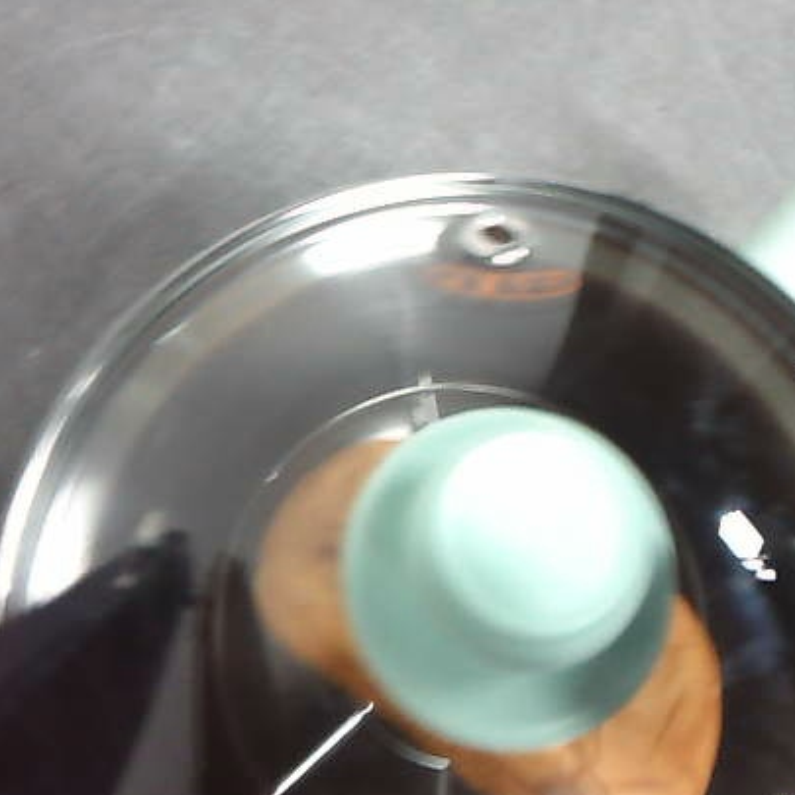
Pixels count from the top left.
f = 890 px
The mint-green knob at x=509, y=574 measures 4.7 cm across.
Along the camera's viewing axis, the mint-green knob at x=509, y=574 is 10.9 cm out.
